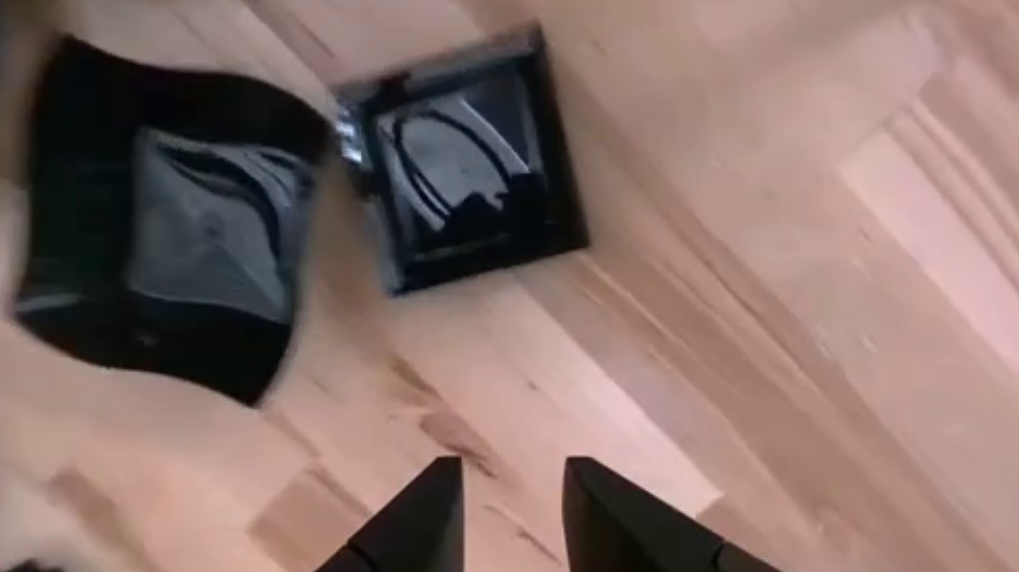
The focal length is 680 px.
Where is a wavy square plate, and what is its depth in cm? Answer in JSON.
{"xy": [174, 239], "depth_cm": 21.2}
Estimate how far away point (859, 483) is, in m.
0.213
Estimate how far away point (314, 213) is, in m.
0.213
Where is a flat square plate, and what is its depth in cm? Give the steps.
Position in the image: (462, 161)
Edge pixels: (433, 57), (488, 270)
Size in pixels = sqrt((488 - 433)^2 + (270 - 57)^2) = 220 px
True size ≈ 6.4 cm
Depth = focal length * true size / size in pixels = 680 * 6.4 / 220 = 19.8 cm
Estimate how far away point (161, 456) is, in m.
0.240
